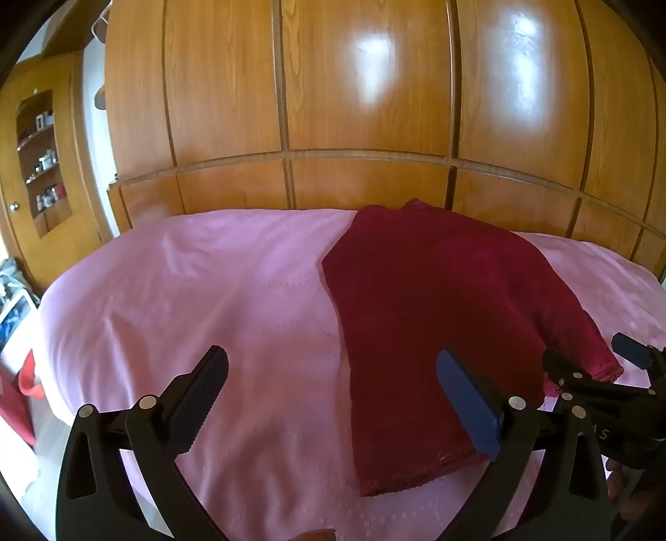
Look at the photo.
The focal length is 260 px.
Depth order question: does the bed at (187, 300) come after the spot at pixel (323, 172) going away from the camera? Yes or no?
No

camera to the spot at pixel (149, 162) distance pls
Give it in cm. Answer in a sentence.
The distance between the lens and the spot at pixel (149, 162) is 67.2 cm.

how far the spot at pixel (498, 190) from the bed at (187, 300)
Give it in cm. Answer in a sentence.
The bed at (187, 300) lies at a distance from the spot at pixel (498, 190) of about 68.0 cm.

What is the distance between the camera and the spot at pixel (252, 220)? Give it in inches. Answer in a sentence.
Looking through the camera, the spot at pixel (252, 220) is about 22.2 in away.

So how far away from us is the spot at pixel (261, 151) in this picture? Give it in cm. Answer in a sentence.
In this image, the depth of the spot at pixel (261, 151) is roughly 58.8 cm.

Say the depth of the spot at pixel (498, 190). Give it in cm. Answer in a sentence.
The camera sees the spot at pixel (498, 190) at a depth of 49.2 cm.

